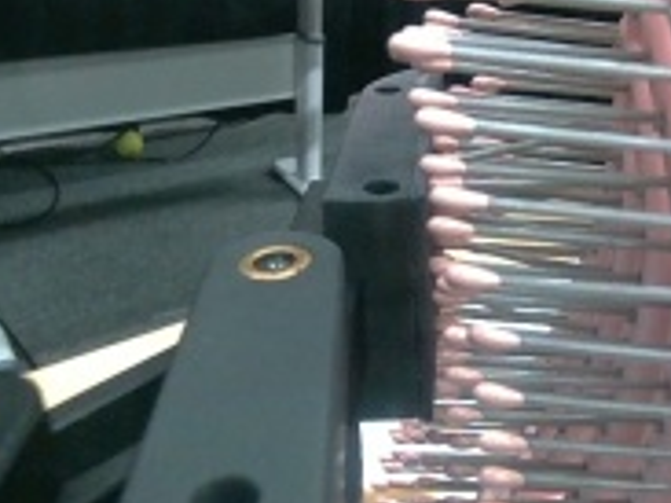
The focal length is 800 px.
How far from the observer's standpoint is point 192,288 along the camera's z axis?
66.43 inches

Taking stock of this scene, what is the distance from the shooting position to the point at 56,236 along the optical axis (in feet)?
6.008

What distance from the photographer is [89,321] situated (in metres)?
1.601

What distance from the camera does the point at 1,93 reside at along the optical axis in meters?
1.625

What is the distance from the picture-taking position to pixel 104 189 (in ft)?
6.551

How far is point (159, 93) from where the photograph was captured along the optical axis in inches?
69.32

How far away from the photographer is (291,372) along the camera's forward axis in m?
0.065

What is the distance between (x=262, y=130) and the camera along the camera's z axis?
228.4cm

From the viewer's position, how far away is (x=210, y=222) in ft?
6.208
